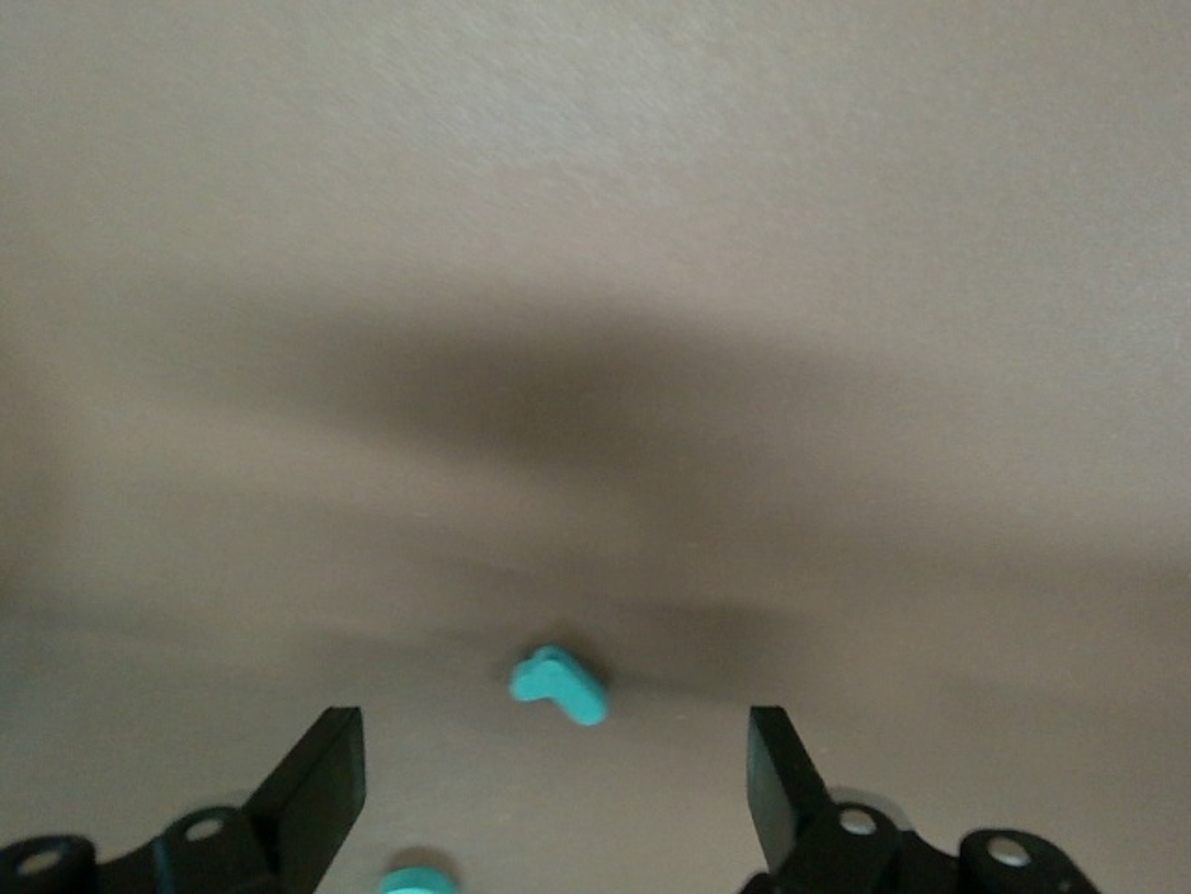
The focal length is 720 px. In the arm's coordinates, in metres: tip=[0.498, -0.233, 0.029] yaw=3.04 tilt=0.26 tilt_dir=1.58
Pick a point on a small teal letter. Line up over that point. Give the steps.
Small teal letter: at (559, 686)
Where the gripper would land: (559, 632)
Gap right in the image ≈ -0.001 m
Gap up in the image ≈ -0.013 m
Image right, in the arm's axes = (cos(yaw), sin(yaw)) = (cos(3.04), sin(3.04)) = (-0.995, 0.101)
Image up, in the arm's axes = (-sin(yaw), cos(yaw)) = (-0.101, -0.995)
Move = gap right × image right + gap up × image up = -0.001 × (-0.995, 0.101) + (-0.013) × (-0.101, -0.995) = (0.002, 0.013) m
Goal = tip + move = (0.498, -0.233) + (0.002, 0.013) = (0.500, -0.220) m
Distance to move = √(0.002² + 0.013²) = 0.013 m
Lined up already (within 0.02 m)? 0.013 < 0.02, so yes
